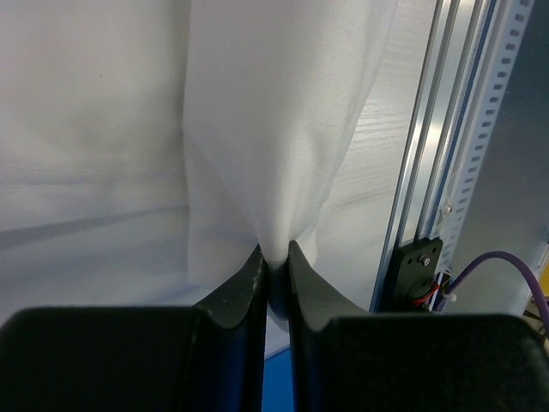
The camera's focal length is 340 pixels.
- ok so the point at (83, 270) and the point at (147, 301), which one is further away from the camera in this shot
A. the point at (83, 270) B. the point at (147, 301)
- B.
- Find which of the point at (175, 272) and the point at (280, 33) lies farther from the camera.
A. the point at (280, 33) B. the point at (175, 272)
- B.
- Distance of the point at (426, 184) relative to the point at (280, 33)?
A. 35.6 centimetres B. 23.3 centimetres
- B.
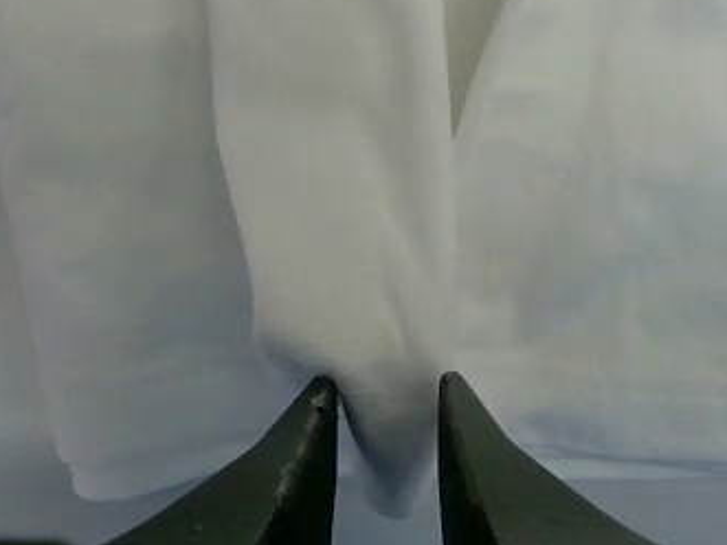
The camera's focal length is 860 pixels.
- ok so the point at (605, 451) and the point at (376, 135), which one is further away from the camera in this shot
A. the point at (376, 135) B. the point at (605, 451)
- B.
- Find which of the point at (229, 225) and the point at (326, 29) lies farther from the camera.
A. the point at (326, 29) B. the point at (229, 225)
- B.
- Distance of the point at (605, 451) relative to the point at (326, 29)?
A. 15.9 centimetres B. 23.5 centimetres C. 10.7 centimetres D. 34.9 centimetres
- C.
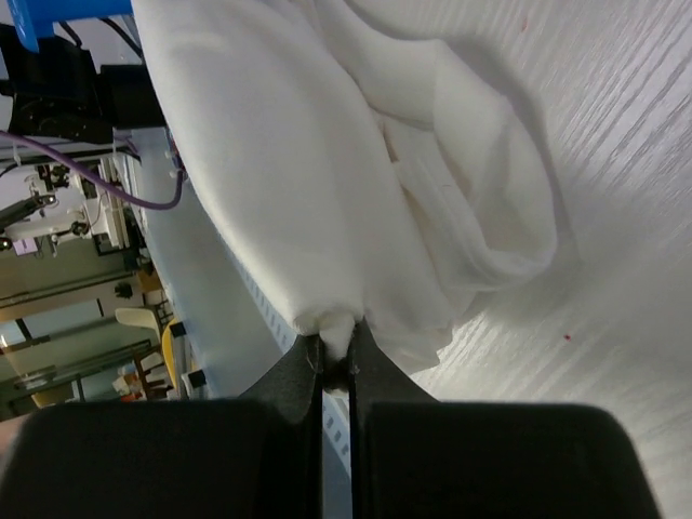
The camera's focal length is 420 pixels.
- ok so the point at (506, 304) and the point at (607, 52), which one is further away from the camera in this shot
A. the point at (607, 52) B. the point at (506, 304)
- B.
- Find which of the point at (22, 313) and the point at (225, 283) lies farther from the camera.
A. the point at (22, 313) B. the point at (225, 283)
- A.
- Distance of the point at (225, 283) relative to the point at (637, 215)?
A. 41.8 centimetres B. 20.2 centimetres
- A.
